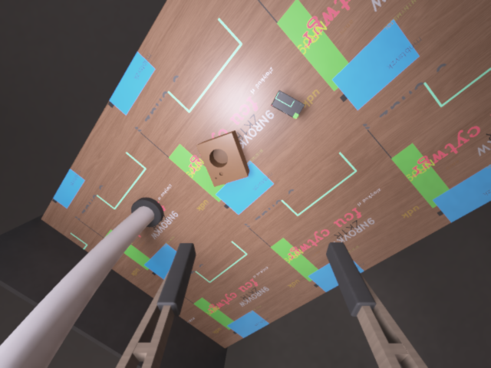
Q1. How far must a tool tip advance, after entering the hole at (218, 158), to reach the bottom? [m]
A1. 0.03 m

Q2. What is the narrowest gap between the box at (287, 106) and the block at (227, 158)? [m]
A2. 0.10 m

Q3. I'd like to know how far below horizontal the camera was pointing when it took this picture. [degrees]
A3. 67 degrees

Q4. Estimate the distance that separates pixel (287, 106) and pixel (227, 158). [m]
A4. 0.19 m

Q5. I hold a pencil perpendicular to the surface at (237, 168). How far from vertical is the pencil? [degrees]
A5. 0 degrees

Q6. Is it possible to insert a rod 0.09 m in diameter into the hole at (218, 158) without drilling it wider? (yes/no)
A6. no

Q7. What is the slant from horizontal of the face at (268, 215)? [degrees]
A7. 0 degrees

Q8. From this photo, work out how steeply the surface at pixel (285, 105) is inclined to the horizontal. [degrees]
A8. 0 degrees

